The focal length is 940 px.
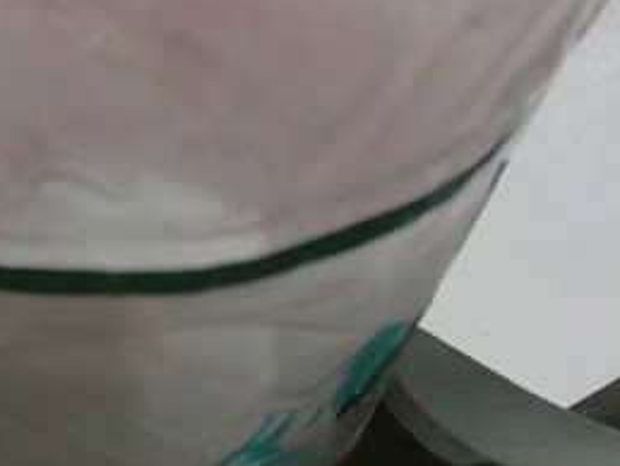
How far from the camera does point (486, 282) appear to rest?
0.979 feet

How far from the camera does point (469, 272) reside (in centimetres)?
29.8

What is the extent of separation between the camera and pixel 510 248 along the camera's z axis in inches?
11.63

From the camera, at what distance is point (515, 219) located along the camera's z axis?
0.293m

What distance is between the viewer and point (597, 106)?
28.3 cm

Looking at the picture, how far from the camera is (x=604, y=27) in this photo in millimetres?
277

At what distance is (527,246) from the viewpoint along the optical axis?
295mm

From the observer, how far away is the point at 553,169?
0.947 feet

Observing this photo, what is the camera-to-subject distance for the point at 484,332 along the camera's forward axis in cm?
30.3
